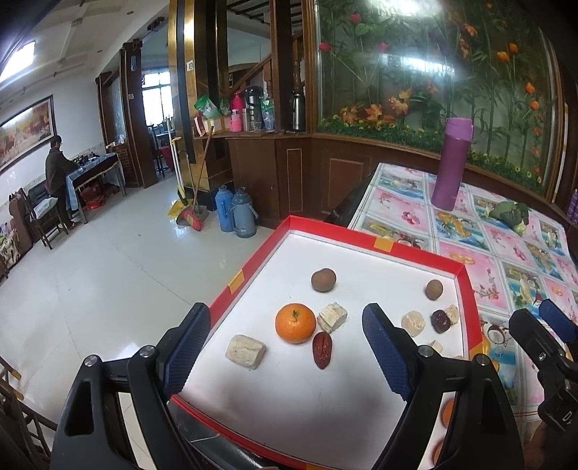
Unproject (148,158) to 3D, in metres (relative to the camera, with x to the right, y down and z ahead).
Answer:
(-2.190, -1.364, 2.856)

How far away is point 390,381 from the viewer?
0.229 feet

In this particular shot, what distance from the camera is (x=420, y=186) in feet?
1.70

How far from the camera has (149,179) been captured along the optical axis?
9.776 ft

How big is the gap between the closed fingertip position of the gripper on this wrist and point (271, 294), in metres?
0.10

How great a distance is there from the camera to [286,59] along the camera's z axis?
1.18m

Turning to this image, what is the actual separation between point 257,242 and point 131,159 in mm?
2803

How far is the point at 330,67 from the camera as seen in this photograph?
42.74 inches

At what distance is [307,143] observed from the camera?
138.2 centimetres

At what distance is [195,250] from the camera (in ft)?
5.26

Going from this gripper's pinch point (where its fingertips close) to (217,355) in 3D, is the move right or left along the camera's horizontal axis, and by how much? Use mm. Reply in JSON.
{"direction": "left", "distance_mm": 60}

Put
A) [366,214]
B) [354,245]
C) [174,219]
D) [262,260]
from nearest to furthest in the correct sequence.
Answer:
[262,260] < [354,245] < [366,214] < [174,219]

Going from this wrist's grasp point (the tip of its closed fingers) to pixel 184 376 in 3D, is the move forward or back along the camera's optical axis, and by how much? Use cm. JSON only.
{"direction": "back", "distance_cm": 5.9}

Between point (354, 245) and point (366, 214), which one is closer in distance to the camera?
point (354, 245)

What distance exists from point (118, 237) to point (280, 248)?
7.535ft

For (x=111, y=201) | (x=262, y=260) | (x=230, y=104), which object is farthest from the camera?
(x=111, y=201)

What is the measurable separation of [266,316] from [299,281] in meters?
0.06

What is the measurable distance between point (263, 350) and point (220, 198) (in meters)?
1.59

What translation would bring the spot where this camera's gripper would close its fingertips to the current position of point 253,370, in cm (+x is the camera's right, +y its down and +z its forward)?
(-2.7, 6.9, 3.2)

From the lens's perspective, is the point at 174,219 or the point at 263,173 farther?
the point at 174,219

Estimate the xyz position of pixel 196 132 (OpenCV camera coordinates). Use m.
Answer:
(-0.777, -0.973, 1.637)

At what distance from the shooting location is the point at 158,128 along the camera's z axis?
9.970 ft

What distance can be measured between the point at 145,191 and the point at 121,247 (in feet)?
5.04

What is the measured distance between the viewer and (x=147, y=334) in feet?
3.29

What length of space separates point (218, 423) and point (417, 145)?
149.6 cm

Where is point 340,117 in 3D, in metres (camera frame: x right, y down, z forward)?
(0.354, -0.831, 1.258)

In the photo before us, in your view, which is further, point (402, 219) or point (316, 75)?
point (316, 75)
